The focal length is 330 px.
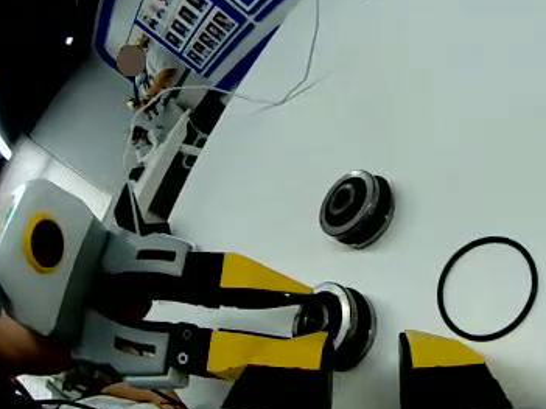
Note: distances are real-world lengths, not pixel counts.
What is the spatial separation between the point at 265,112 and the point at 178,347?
1.327ft

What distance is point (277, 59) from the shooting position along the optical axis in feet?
2.100

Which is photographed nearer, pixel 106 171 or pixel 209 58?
pixel 209 58

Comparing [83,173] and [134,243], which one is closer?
[134,243]

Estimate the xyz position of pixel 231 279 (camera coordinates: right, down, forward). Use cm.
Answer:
(-2.2, 3.7, 16.1)

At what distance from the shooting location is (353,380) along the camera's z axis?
139mm

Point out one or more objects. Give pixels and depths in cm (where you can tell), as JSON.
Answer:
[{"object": "loose black rubber ring", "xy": [487, 286]}, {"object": "bare silver metal wheel", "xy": [347, 324], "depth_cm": 13.7}]

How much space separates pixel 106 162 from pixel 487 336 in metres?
4.619

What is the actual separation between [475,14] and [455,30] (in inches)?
0.90

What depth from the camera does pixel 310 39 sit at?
1.729 feet

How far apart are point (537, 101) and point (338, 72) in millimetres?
255

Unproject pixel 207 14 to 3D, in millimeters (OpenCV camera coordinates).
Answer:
(-722, -1726, 2710)

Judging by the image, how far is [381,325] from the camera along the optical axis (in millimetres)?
142

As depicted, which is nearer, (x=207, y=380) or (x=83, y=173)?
(x=207, y=380)

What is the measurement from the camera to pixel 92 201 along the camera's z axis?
395.3 cm

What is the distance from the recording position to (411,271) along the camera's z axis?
0.143 m

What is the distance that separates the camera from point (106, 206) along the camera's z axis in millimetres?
4027

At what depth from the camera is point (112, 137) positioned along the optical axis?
4054 mm
